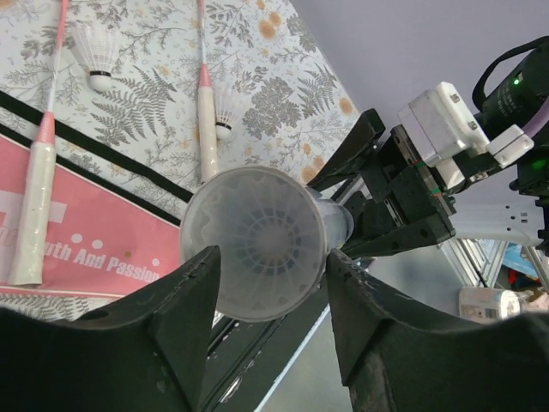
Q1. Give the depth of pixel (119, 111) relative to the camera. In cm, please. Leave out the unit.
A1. 47.8

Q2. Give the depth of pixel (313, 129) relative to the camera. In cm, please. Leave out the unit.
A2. 69.4

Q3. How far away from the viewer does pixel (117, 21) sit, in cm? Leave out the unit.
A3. 49.5

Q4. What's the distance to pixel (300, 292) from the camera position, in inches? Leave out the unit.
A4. 6.2

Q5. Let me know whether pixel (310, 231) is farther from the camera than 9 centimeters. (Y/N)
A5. Y

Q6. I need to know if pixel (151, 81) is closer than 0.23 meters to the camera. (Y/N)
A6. N

